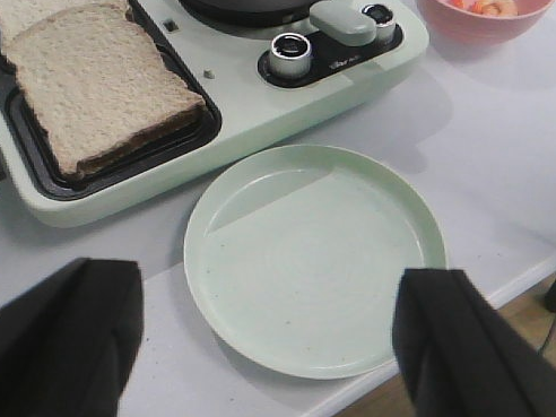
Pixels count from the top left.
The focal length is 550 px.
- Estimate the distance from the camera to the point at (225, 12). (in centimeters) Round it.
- 45 centimeters
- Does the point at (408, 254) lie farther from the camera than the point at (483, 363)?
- yep
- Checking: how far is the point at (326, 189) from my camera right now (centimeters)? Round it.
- 44 centimeters
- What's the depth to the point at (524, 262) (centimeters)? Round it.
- 41 centimeters
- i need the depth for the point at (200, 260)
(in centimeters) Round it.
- 40 centimeters
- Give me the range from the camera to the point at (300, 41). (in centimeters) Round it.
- 42 centimeters
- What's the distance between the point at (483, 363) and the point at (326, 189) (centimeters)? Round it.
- 36 centimeters
